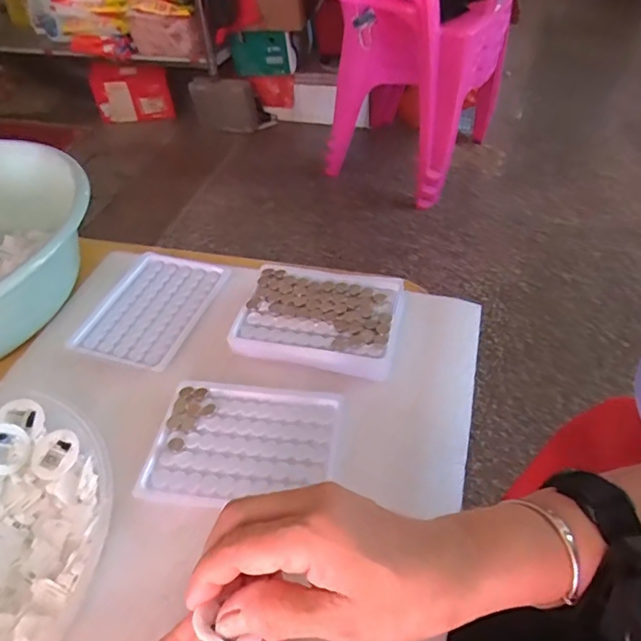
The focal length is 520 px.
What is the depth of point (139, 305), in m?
0.466
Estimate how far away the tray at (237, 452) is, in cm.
37.0
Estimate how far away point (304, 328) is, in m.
0.426
